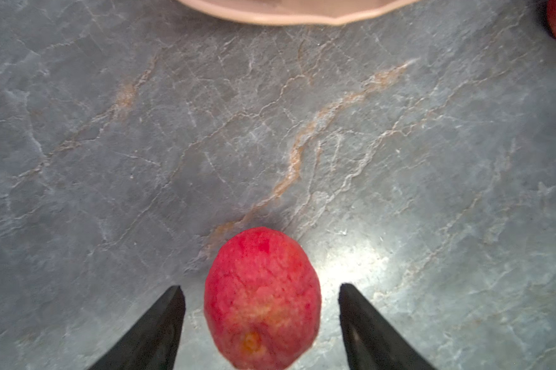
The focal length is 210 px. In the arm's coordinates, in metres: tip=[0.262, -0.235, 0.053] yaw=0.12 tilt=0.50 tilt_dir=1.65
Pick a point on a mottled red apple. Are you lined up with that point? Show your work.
Mottled red apple: at (262, 287)
Where the gripper would land: (253, 301)
Error right in the image ≈ 0.004 m
Error up in the image ≈ 0.009 m
Image right, in the arm's axes = (cos(yaw), sin(yaw)) = (cos(0.12), sin(0.12)) = (0.993, 0.120)
Image up, in the arm's axes = (-sin(yaw), cos(yaw)) = (-0.120, 0.993)
Move = error right × image right + error up × image up = 0.004 × (0.993, 0.120) + 0.009 × (-0.120, 0.993) = (0.003, 0.009) m
Target = tip + move = (0.262, -0.235) + (0.003, 0.009) = (0.265, -0.226) m
Distance to move = √(0.003² + 0.009²) = 0.009 m
Lined up (within 0.02 m)? 0.009 < 0.02, so yes
